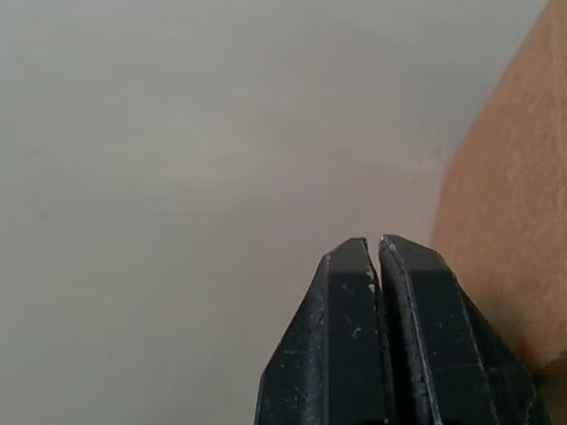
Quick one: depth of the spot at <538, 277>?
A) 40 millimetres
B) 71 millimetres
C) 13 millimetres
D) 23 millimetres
B
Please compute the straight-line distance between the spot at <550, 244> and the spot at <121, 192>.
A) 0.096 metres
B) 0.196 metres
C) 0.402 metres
A
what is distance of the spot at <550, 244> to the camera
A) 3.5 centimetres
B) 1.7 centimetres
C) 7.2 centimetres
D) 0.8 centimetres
C
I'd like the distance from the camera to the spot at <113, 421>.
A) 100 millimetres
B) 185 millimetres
A
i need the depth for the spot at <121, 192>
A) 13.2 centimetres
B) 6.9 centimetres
A
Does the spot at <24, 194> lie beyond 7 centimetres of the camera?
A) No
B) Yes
B
